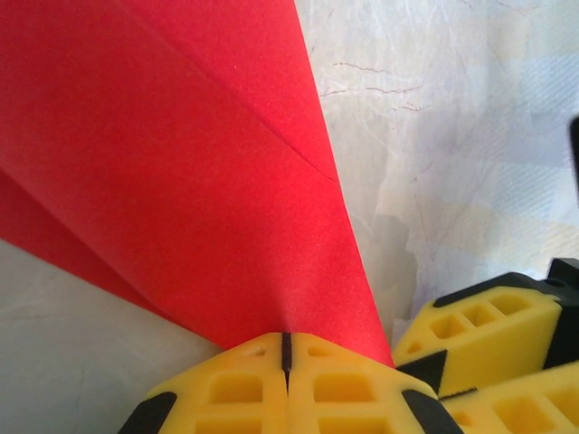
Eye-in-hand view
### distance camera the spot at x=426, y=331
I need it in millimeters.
123 mm

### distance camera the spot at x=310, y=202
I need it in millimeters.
87 mm

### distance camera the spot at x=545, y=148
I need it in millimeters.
225 mm

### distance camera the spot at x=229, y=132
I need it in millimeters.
69 mm

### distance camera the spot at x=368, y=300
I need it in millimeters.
118 mm

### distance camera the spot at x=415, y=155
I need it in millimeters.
121 mm

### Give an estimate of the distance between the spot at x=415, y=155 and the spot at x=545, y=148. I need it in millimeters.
162 mm

